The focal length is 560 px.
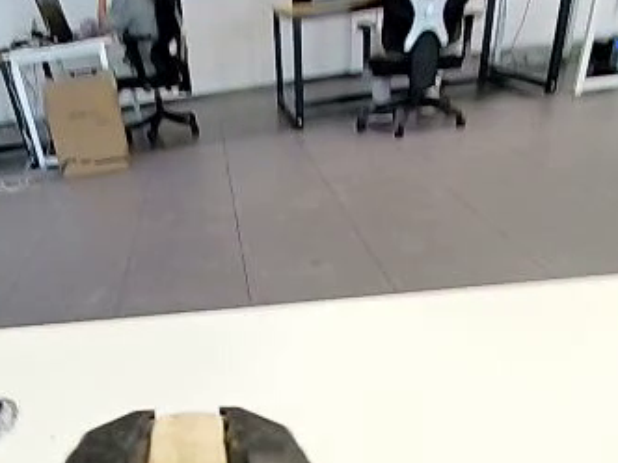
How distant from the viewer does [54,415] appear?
13.39 inches

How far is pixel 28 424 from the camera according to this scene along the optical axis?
33.1 cm

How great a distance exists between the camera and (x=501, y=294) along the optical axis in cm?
44.6

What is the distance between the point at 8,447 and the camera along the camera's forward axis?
1.026ft

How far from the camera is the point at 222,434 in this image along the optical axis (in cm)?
8.0

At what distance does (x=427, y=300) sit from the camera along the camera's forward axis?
446mm

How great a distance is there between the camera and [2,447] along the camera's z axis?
1.025ft

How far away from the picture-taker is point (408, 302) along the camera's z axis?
1.456 feet
